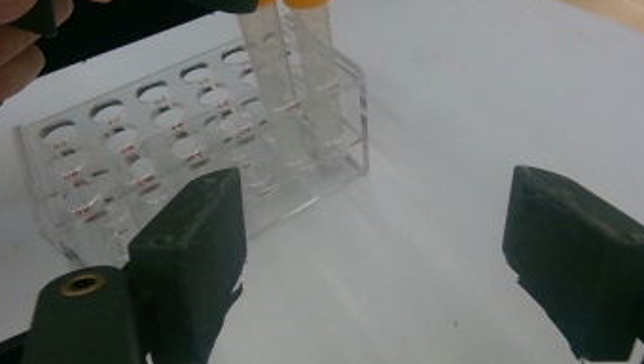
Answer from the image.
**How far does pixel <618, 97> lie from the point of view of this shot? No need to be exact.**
Pixel <618, 97> sits about 27 centimetres away.

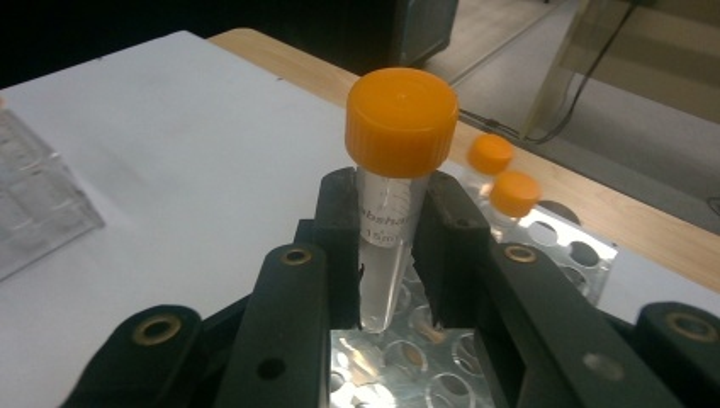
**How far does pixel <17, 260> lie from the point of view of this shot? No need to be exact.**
Pixel <17, 260> sits about 26 centimetres away.

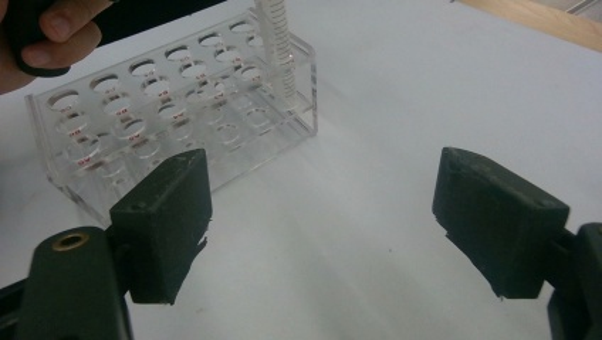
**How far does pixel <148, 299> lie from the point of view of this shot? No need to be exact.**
Pixel <148, 299> sits about 8 centimetres away.

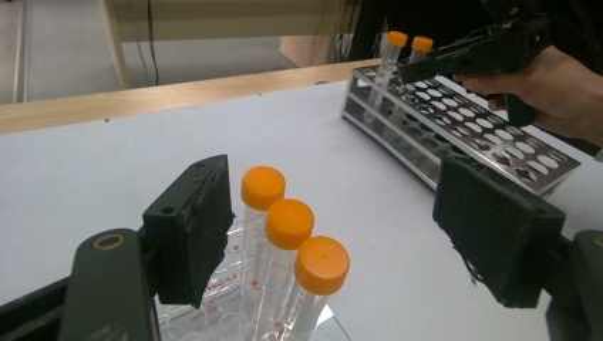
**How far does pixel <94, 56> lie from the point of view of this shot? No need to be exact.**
Pixel <94, 56> sits about 195 centimetres away.

